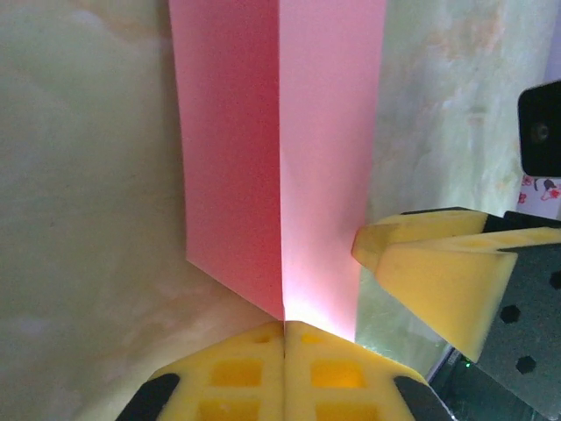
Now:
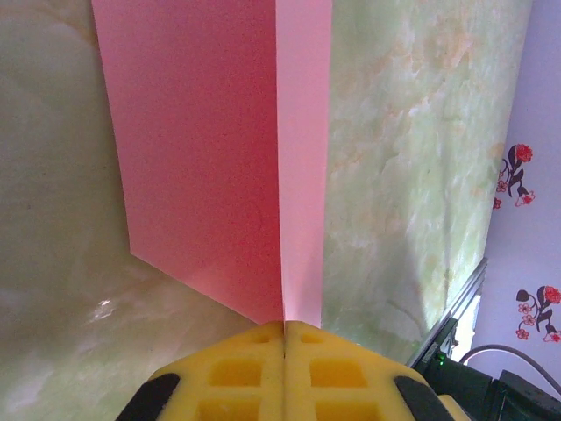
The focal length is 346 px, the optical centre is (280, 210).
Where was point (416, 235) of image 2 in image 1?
hidden
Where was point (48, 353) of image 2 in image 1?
[76, 385]
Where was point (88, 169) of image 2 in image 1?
[116, 179]
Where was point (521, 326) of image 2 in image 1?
hidden
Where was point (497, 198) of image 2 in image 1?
[522, 192]
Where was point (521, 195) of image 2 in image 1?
[547, 188]
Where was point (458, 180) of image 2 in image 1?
[487, 175]
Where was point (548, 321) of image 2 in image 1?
out of view
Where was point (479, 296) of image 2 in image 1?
hidden
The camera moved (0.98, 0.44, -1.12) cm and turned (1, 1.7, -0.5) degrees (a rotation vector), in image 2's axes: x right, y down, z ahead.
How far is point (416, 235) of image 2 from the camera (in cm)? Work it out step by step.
In image 1: hidden, so can't triangulate
Estimated depth ≈ 29.4 cm
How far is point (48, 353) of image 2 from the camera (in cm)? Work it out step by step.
In image 1: (76, 385)
Lens distortion: small
Without the rotation = (76, 385) rotated by (-1, -1.7, 0.5) degrees = (58, 394)
Disparity in y = 394 − 353 = 41 px
Pixels from centre = 394 − 210 = 184 px
Depth = (focal length × move down − pixels from centre × move ahead) ÷ disparity = (346 × 0.44 − 184 × (-1.12)) ÷ 41 = (152.24 − (-206.08)) ÷ 41 = 358.32 ÷ 41 = 8.7 cm
